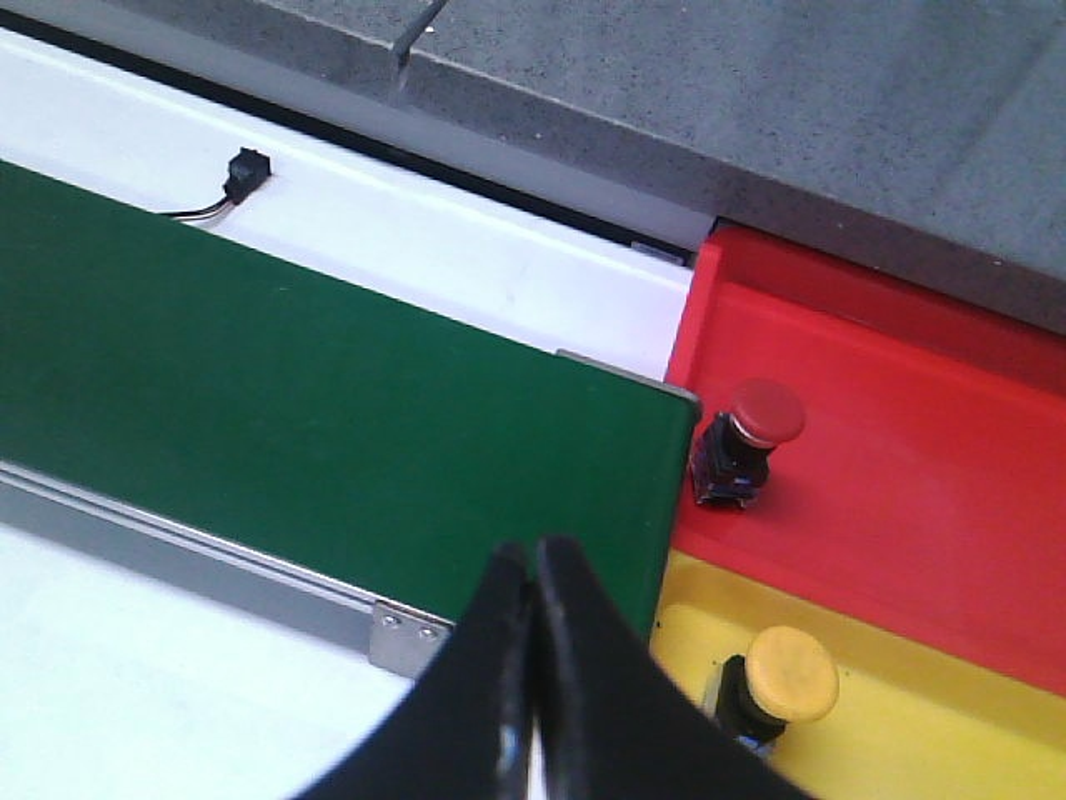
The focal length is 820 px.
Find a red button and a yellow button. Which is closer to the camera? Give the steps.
Red button: pixel (768, 412), depth: about 40.4 cm
Yellow button: pixel (793, 684), depth: about 32.7 cm
Depths: 32.7 < 40.4
Closer: yellow button
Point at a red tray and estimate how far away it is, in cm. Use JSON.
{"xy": [911, 512], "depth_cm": 48.1}
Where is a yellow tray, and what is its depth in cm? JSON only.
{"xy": [923, 724], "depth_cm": 40.4}
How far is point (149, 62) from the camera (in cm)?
59.3
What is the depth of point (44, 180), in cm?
42.3
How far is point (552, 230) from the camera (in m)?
0.569
